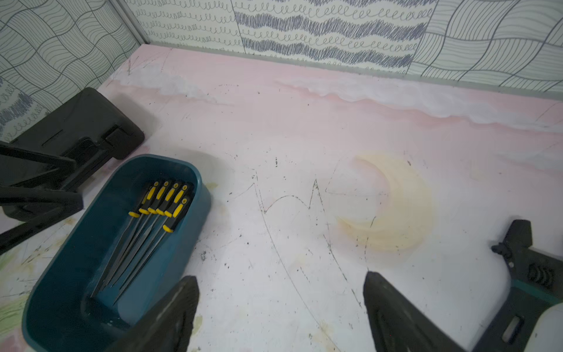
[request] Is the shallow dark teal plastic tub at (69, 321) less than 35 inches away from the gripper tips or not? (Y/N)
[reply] Y
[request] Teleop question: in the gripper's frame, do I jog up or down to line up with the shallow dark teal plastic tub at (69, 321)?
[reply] down
